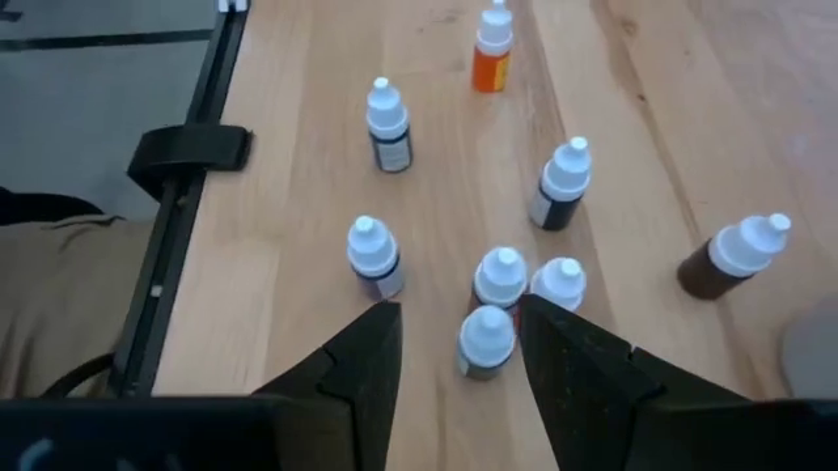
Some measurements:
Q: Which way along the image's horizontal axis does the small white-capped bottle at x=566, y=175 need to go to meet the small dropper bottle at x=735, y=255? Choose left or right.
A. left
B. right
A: B. right
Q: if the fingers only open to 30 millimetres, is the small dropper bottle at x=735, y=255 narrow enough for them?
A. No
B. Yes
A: B. Yes
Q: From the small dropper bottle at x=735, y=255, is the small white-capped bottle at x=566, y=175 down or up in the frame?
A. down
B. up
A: B. up
